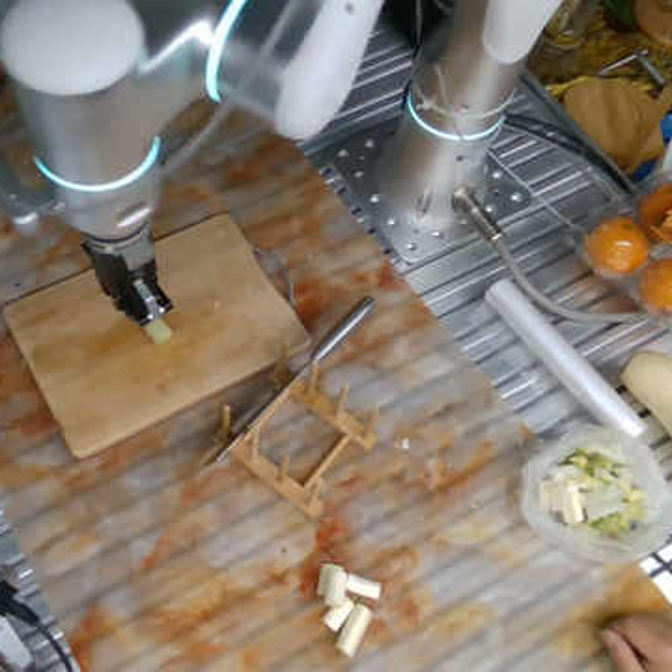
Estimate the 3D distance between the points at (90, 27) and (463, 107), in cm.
62.0
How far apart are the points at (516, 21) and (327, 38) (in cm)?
40.0
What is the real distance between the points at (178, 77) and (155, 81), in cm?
2.1
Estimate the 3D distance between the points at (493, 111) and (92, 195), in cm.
58.1
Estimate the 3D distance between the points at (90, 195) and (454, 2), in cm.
50.3
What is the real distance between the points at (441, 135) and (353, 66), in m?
0.482
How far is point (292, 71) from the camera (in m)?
0.604
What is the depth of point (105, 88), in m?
0.573
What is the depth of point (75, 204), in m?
0.692
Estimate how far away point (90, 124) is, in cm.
59.8
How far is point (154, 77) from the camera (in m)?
0.603
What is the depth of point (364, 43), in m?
0.633
